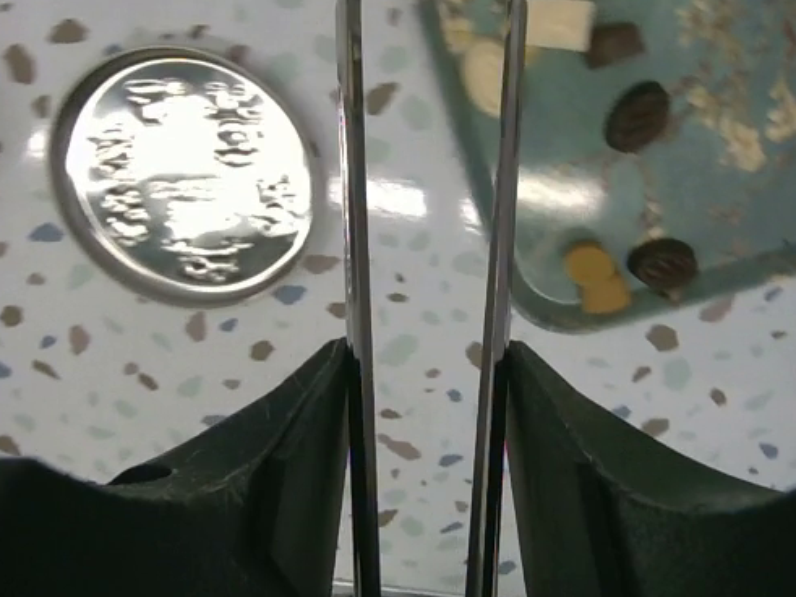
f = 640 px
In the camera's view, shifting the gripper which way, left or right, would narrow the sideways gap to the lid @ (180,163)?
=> left
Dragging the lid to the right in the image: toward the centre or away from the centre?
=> toward the centre
